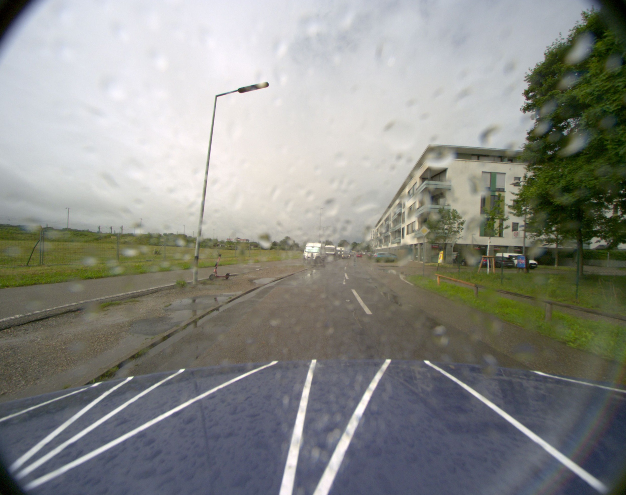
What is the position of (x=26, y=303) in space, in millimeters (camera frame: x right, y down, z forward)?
(-6767, 1264, 5172)

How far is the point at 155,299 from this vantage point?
670 centimetres

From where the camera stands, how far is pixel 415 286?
10.7 meters

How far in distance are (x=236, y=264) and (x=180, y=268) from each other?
509cm

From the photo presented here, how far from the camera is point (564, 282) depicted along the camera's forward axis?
13616mm

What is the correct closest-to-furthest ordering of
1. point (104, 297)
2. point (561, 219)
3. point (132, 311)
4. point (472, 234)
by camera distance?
point (132, 311) < point (104, 297) < point (561, 219) < point (472, 234)

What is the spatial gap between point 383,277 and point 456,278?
4.19m

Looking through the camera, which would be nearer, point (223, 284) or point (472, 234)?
point (223, 284)

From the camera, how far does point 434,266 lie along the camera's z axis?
26382mm

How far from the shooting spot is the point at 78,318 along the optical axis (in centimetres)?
476

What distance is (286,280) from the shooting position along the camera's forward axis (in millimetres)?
12026

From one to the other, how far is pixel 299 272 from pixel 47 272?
11912 mm

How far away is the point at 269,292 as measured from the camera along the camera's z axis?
28.3ft

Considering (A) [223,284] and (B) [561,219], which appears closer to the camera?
(A) [223,284]

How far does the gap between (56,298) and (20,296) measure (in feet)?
2.54

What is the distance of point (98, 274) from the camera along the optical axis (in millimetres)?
9092

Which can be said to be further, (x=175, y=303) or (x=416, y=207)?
(x=416, y=207)

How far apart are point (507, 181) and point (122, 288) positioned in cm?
4624

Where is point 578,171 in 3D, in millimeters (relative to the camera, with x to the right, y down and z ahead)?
(11911, -3525, 9894)

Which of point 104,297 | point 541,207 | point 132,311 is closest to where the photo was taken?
point 132,311

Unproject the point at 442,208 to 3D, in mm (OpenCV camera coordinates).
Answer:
(15584, -4962, 26700)

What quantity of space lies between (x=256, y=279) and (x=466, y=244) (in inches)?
1343

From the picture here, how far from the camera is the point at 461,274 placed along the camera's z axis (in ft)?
51.9
